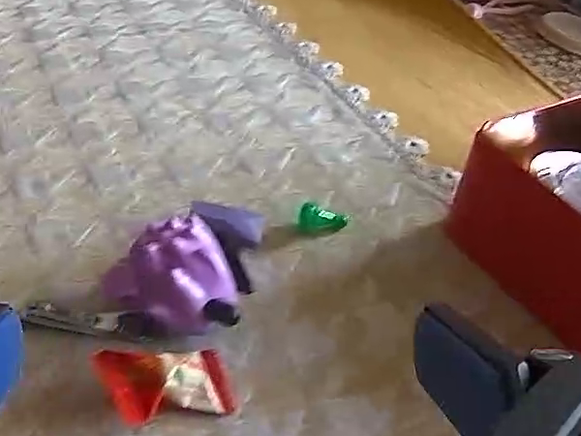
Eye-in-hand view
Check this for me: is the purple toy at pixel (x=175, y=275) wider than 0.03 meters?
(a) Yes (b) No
(a)
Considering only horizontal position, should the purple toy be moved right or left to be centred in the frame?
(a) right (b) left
(a)
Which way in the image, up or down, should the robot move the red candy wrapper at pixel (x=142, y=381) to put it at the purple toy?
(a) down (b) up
(b)
